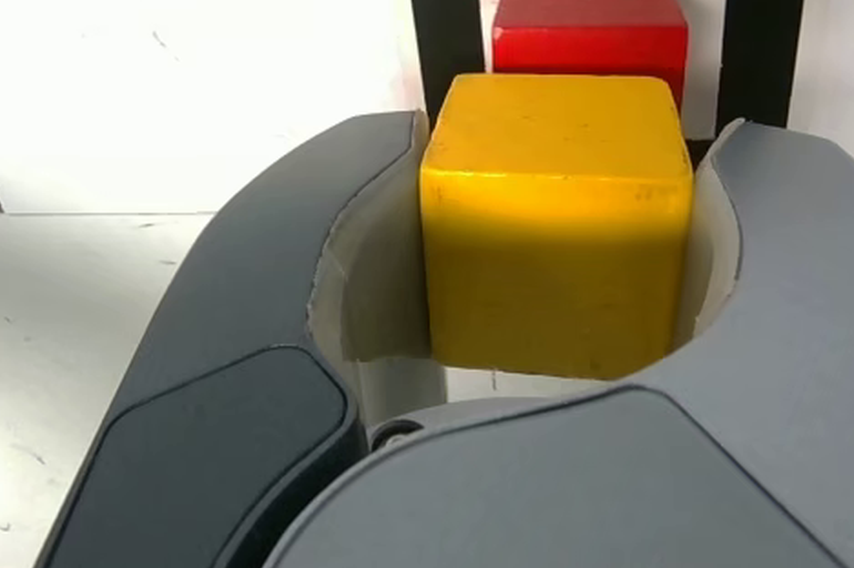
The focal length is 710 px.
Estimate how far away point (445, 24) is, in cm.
19.1
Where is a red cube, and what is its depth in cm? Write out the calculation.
Location: (609, 24)
Opposite edges: (498, 10), (687, 46)
Apparent size = √((687 - 498)² + (46 - 10)²) = 192 px
Real size ≈ 4.1 cm
Distance = focal length · real size / apparent size = 710 · 4.1 / 192 = 15.2 cm
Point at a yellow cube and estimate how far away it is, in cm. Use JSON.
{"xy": [558, 175], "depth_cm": 10.3}
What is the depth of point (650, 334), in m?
0.11
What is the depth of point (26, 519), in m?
0.36
